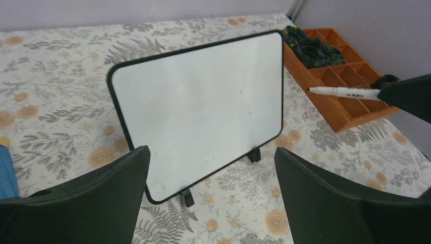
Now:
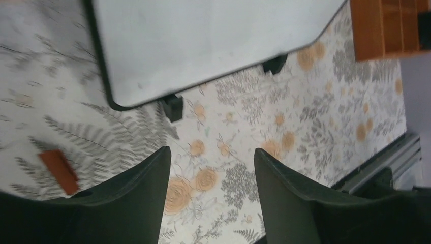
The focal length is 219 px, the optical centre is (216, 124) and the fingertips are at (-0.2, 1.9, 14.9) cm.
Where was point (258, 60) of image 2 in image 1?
[240, 155]
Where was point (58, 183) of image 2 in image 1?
out of view
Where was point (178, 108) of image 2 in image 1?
[188, 196]
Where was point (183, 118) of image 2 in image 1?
[197, 204]
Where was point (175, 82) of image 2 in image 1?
[185, 181]
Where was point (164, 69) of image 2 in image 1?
[175, 175]
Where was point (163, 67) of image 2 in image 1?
[174, 174]
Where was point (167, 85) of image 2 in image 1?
[181, 183]
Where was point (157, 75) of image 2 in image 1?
[172, 179]
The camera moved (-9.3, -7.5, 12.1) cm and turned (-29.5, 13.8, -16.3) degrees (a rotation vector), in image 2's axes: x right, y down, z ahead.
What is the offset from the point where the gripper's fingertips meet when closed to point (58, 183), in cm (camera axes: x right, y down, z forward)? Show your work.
Match in image 1: out of view, so can't triangulate
Depth ~ 17.9 cm
Right of the camera ~ -13.1 cm
Down from the camera ~ 4.9 cm
Offset = (right, down, depth) - fingertips = (-13.1, 4.9, 17.9) - (-0.2, 1.9, 14.9) = (-12.9, 3.0, 3.0) cm
Would the fingertips close on that exact spot? no
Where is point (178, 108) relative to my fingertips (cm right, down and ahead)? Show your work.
Match in image 1: (188, 196)
Lens distortion: small
Corrected for the turn = (188, 196) rotated by (29.5, -13.8, 16.3) degrees = (129, 63)
Parallax in x = 129 - 178 = -49 px
Pixels from centre = 129 - 216 = -87 px
Depth = (focal length * move right - pixels from centre * move ahead) / parallax = (219 * (-9.3) - (-87) * 12.1) / (-49) = (-2036.7 - (-1052.7)) / (-49) = -984 / (-49) = 20.1 cm
Right of the camera = (x - centre x) * depth / focal length = (178 - 216) * 20.1 / 219 = -3.5 cm
Down from the camera = (y - centre y) * depth / focal length = (108 - 124) * 20.1 / 219 = -1.5 cm
Offset = (right, down, depth) - fingertips = (-3.5, -1.5, 20.1) - (-0.2, 1.9, 14.9) = (-3.3, -3.4, 5.2) cm
Would the fingertips close on that exact spot? no
